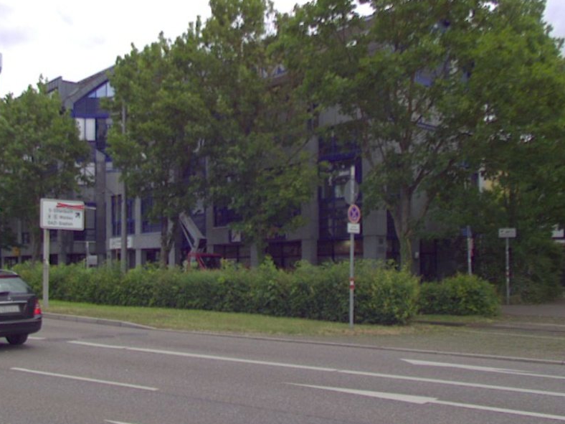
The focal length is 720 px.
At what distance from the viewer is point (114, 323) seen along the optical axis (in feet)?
58.0

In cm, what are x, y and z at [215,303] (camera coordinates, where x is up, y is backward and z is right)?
(-293, -2334, -223)

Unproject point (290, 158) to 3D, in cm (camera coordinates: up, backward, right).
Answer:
(221, -3081, 23)

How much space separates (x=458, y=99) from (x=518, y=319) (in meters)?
6.77

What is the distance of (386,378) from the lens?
32.3ft

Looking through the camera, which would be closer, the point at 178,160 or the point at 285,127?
the point at 285,127

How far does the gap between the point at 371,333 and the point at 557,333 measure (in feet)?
16.3

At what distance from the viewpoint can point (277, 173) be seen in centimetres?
3129

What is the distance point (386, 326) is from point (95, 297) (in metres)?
14.6

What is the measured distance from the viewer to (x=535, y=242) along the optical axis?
29.1 m

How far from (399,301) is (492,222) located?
53.8 feet

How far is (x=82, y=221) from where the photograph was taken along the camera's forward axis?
74.3 feet

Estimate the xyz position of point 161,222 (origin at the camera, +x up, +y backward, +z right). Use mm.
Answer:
(-495, -37055, -6376)

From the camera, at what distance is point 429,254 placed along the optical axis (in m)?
36.4

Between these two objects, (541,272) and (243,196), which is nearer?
(541,272)

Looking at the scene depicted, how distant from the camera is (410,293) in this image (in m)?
18.8

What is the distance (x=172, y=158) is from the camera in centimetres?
3569

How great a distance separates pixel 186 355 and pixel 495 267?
68.4 feet

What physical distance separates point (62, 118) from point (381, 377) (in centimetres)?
4375

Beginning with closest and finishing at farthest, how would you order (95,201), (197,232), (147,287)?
(147,287) → (197,232) → (95,201)

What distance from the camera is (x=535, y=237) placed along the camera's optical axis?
29042 millimetres

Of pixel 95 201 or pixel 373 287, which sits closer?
pixel 373 287

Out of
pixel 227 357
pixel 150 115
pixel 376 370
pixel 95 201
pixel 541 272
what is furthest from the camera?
pixel 95 201
